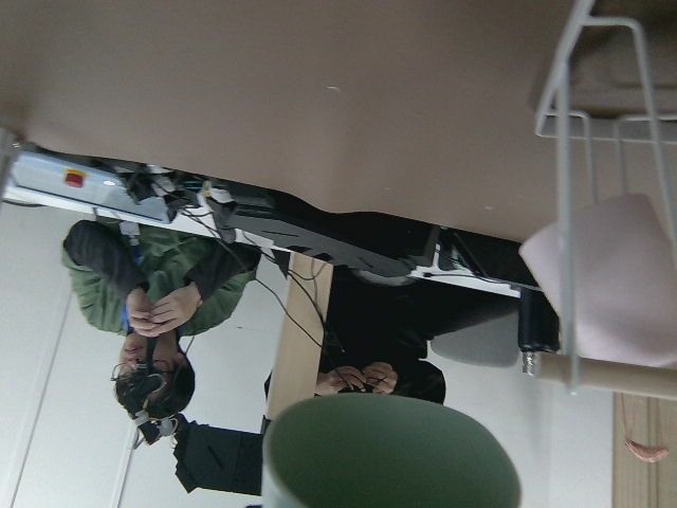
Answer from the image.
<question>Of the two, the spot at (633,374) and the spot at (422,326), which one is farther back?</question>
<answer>spot at (422,326)</answer>
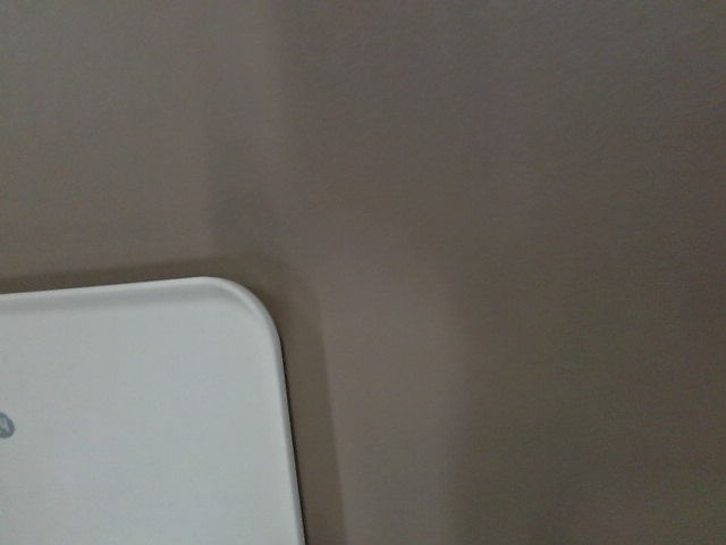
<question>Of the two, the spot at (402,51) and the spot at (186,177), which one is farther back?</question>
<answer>spot at (186,177)</answer>
